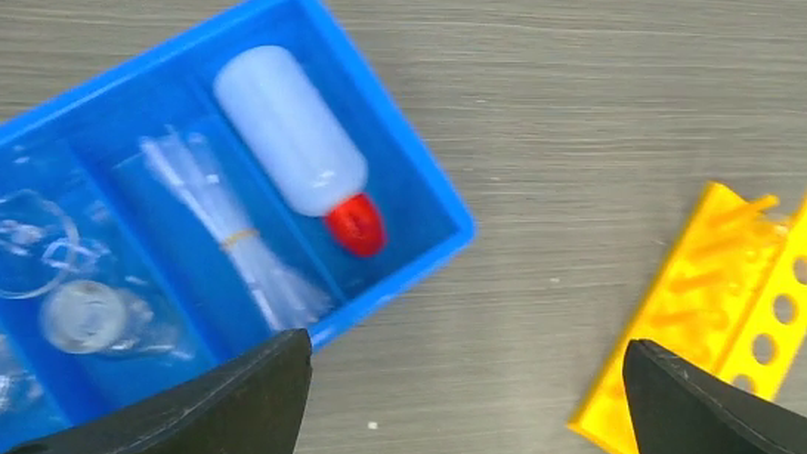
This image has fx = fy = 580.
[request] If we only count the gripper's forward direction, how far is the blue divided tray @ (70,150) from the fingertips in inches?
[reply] 7.8 inches.
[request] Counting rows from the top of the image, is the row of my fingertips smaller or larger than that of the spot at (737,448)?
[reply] Smaller.
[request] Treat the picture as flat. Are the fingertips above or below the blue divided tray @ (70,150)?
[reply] Below.
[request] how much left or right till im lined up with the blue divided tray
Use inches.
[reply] 9.4 inches left.
